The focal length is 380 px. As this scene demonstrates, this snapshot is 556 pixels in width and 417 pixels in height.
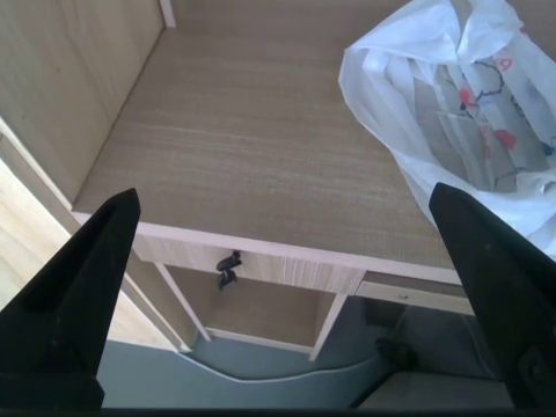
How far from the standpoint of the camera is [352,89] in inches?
16.72

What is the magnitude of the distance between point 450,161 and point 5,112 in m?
0.414

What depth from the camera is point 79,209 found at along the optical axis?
0.374m

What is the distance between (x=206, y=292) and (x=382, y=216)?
0.546 metres

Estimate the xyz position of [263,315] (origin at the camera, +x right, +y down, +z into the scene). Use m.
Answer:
(-0.034, 0.252, 0.882)

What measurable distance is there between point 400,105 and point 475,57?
8.7cm

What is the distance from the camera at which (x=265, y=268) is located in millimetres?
446

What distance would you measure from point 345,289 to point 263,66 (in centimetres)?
29.7

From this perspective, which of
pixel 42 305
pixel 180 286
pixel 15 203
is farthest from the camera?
pixel 180 286

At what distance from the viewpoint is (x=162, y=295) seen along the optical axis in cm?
66.9

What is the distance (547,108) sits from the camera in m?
0.408

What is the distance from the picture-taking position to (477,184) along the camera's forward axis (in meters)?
0.398

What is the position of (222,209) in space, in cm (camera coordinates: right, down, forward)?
(-5.5, 0.1, 37.4)

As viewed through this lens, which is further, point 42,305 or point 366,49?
point 366,49

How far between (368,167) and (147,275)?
0.379 m

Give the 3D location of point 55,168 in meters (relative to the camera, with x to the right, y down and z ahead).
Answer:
(-0.210, -0.038, 0.339)

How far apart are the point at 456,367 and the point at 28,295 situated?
1.066m

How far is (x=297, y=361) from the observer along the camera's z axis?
0.943 m

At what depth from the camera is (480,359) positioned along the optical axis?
0.962 metres

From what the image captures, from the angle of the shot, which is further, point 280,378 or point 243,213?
point 280,378

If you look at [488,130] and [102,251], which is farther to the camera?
[488,130]

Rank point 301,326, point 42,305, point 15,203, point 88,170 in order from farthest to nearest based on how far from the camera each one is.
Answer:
point 301,326 → point 88,170 → point 15,203 → point 42,305

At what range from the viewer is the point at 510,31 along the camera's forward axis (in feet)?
1.367
